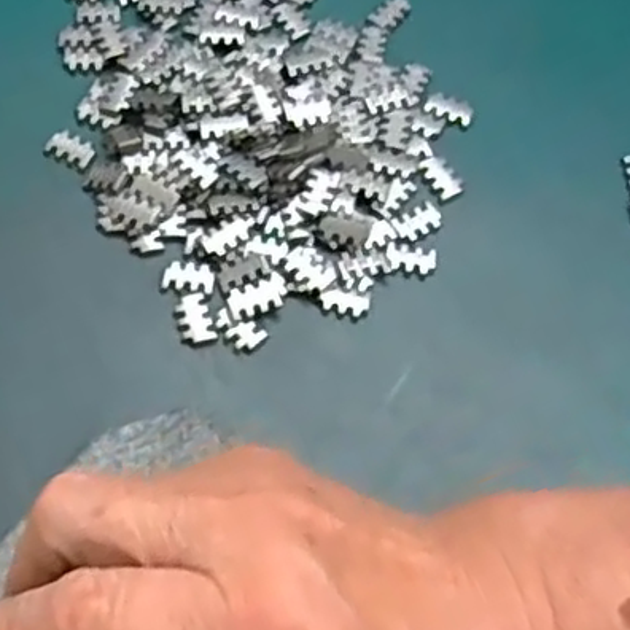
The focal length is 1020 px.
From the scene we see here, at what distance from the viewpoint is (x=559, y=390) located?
14.95 inches

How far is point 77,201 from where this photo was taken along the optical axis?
39.9 cm

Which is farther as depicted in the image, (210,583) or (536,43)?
(536,43)

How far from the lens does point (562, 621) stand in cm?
25.9

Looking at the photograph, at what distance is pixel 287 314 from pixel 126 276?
64mm

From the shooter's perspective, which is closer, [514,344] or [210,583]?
[210,583]

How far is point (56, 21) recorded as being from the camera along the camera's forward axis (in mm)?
436

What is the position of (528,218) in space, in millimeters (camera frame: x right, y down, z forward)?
(84, -39, 410)

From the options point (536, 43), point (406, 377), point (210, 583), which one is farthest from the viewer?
point (536, 43)

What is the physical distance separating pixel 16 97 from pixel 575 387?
252 mm

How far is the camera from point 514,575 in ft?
0.875

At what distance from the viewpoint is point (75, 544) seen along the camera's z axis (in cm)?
23.3

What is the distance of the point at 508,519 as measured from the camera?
0.277m

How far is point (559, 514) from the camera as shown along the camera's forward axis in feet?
0.912

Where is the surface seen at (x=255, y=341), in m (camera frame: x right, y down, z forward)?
(-0.023, 0.009, 0.379)

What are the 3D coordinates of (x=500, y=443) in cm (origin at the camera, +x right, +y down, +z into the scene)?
(6.4, 4.5, 36.9)

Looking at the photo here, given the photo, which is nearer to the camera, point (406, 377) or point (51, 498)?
point (51, 498)

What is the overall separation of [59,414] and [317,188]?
13.0cm

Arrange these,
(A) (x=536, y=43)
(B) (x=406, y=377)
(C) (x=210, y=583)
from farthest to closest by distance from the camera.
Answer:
(A) (x=536, y=43)
(B) (x=406, y=377)
(C) (x=210, y=583)

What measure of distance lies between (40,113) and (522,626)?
10.94 inches

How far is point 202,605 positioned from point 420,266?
0.205 meters

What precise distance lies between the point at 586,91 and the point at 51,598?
31.9 cm

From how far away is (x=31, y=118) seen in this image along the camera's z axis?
0.413 metres
